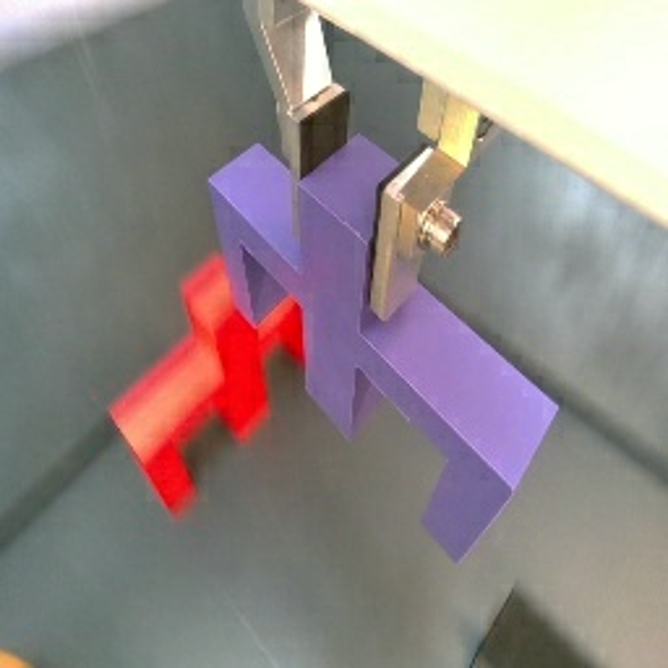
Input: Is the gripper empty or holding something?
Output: It is holding something between its fingers.
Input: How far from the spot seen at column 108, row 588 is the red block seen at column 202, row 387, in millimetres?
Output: about 118mm
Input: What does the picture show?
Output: A gripper holds a purple block with several legs, with a similar red block behind it against grey surfaces.
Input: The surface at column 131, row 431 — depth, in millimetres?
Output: about 247mm
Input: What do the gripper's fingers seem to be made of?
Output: They seem to be mostly metal, with dark pads on the inner faces.
